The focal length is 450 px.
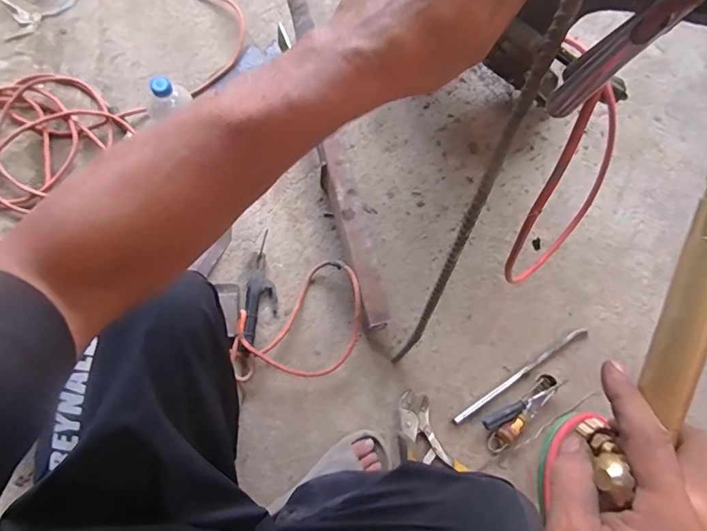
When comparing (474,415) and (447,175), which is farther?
(447,175)

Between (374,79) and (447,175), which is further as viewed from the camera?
(447,175)

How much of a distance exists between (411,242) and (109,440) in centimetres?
66.8

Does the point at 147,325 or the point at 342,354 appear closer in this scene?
the point at 147,325

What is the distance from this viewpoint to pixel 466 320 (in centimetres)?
91.2

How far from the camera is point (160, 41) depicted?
1.04 m

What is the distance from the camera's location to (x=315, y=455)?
82.2 centimetres

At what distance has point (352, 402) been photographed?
0.86 metres

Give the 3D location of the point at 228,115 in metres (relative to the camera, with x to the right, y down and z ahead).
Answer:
(-0.073, -0.086, 0.260)

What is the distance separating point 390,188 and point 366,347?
343mm

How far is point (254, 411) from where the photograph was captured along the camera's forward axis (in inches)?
32.72

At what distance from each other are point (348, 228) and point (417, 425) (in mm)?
385

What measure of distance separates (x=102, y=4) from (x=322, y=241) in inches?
30.30

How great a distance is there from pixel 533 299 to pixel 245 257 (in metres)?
0.60

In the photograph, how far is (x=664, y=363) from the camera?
0.26m

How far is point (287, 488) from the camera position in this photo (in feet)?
2.62

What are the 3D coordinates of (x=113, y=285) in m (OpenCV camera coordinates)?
(-0.153, 0.013, 0.285)

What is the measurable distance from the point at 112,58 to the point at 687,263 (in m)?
1.15

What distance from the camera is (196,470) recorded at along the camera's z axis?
0.46 m

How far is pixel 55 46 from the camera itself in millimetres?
1006

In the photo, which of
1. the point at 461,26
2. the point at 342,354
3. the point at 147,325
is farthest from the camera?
the point at 342,354

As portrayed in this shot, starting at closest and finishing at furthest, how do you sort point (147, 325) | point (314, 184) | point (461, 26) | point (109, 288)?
point (461, 26)
point (109, 288)
point (147, 325)
point (314, 184)

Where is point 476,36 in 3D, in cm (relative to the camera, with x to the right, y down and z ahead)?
(6.9, -12.8, 25.6)
